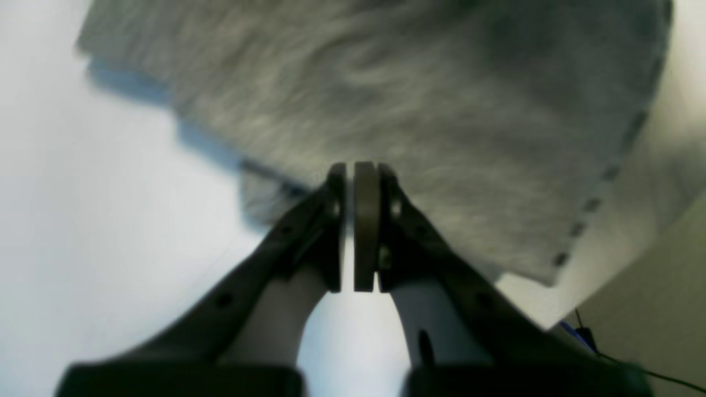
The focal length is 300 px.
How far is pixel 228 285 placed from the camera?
0.064 metres

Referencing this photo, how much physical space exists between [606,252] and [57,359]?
0.383 meters

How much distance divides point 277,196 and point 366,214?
0.364 feet

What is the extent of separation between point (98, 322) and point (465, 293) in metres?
0.219

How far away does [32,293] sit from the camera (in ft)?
0.563

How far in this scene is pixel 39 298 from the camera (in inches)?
6.78

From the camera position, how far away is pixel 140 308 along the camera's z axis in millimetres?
179

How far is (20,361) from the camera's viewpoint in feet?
0.585

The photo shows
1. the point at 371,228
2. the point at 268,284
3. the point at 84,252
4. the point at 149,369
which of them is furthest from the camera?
the point at 84,252

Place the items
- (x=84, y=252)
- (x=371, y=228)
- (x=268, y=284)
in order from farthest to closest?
(x=84, y=252) > (x=371, y=228) > (x=268, y=284)

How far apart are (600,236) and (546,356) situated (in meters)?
0.233

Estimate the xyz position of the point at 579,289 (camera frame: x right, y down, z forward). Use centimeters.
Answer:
(17.0, 6.8, 23.0)

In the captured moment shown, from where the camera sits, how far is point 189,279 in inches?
7.15

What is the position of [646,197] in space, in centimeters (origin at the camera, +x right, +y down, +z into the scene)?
(22.0, -0.3, 22.6)

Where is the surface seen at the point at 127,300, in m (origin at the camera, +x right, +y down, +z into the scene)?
(-0.139, 0.059, 0.178)

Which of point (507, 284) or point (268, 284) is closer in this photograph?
point (268, 284)

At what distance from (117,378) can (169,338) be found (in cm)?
1.3

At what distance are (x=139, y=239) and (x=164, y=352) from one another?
159 millimetres

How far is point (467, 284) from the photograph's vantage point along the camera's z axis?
0.213 feet

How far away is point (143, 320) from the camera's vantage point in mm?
180

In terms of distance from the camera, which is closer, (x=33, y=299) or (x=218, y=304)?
(x=218, y=304)

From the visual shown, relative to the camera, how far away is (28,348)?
0.581 ft

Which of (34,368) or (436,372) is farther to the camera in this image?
(34,368)
